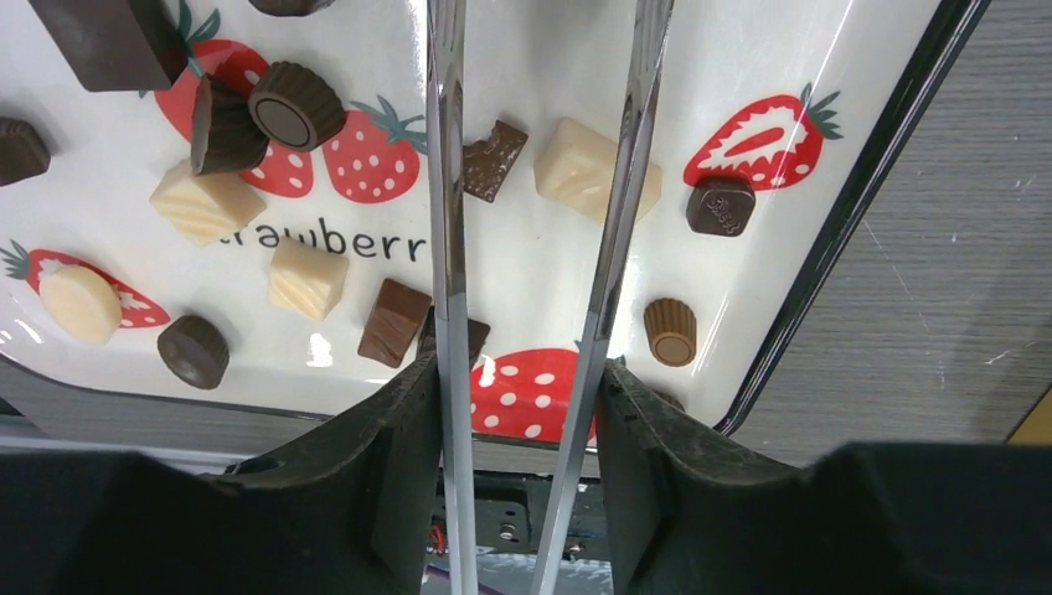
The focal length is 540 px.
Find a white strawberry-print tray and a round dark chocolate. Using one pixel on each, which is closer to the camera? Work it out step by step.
White strawberry-print tray: pixel (783, 68), depth ≈ 14.3 cm
Round dark chocolate: pixel (191, 343), depth ≈ 23.3 cm
Compare the depths: 14.3 < 23.3
Closer to the camera: white strawberry-print tray
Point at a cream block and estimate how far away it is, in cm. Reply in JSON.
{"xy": [210, 205], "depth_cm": 17.9}
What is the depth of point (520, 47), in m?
0.148
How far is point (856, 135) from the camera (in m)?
0.148
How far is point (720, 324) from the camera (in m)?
0.209
